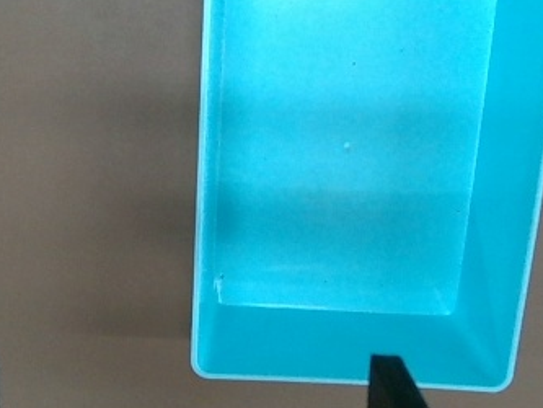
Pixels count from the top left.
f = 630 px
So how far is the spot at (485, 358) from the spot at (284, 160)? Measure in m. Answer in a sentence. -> In the real scene, the spot at (485, 358) and the spot at (284, 160) are separated by 0.223 meters, point to point.
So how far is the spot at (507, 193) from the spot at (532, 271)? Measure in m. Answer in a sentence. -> In the real scene, the spot at (507, 193) and the spot at (532, 271) are separated by 0.122 meters, point to point.
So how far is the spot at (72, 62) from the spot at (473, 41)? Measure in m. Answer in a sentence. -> In the real scene, the spot at (72, 62) and the spot at (473, 41) are separated by 0.333 meters, point to point.
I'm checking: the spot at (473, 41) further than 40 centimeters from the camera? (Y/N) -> Y
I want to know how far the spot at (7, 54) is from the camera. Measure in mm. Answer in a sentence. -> Seen from the camera, the spot at (7, 54) lies at a depth of 504 millimeters.
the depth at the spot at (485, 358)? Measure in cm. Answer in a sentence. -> The camera sees the spot at (485, 358) at a depth of 52.1 centimeters.
